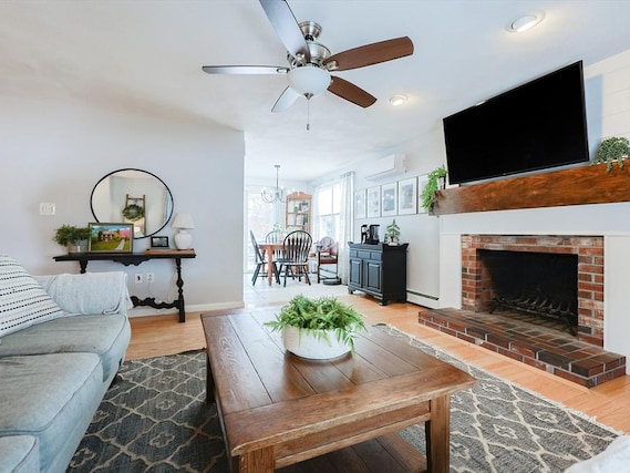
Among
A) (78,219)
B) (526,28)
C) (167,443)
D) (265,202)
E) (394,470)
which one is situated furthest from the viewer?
(265,202)

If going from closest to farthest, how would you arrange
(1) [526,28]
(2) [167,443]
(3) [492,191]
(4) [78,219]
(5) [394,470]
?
(5) [394,470] → (2) [167,443] → (1) [526,28] → (3) [492,191] → (4) [78,219]

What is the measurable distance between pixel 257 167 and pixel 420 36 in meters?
4.55

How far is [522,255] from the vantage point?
9.95 feet

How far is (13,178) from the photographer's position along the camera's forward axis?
324cm

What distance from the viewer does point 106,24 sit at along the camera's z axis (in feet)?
6.60

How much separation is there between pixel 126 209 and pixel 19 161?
1031 mm

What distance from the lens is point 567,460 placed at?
1318 millimetres

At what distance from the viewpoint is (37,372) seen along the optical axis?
1148 mm

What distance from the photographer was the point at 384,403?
3.08 ft

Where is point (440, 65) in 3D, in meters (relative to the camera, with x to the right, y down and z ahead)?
(0.96, -1.31, 2.42)

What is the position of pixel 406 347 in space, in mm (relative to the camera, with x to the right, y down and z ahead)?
(405, 486, 1382)

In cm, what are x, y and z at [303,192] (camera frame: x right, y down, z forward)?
(-25, -105, 756)

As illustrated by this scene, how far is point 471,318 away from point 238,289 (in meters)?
2.66

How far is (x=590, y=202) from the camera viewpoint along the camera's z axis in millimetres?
2194

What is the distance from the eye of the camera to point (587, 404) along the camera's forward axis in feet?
5.76

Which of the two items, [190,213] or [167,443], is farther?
[190,213]

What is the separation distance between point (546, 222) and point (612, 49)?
127cm

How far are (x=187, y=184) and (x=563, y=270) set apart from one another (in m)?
3.93

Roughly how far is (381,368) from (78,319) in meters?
1.67

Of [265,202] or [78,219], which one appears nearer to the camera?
[78,219]

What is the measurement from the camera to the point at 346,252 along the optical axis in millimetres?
5793
